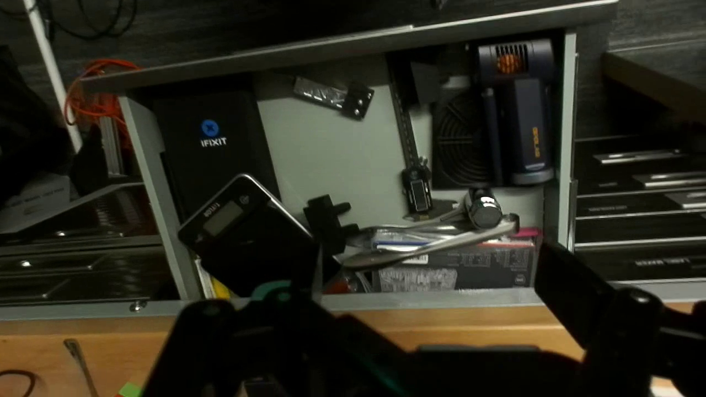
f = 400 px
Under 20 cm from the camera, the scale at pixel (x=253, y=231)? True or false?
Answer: false
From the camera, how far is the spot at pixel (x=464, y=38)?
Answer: 39.9 cm
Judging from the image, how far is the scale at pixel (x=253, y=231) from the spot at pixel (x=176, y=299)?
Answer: 15.7 cm
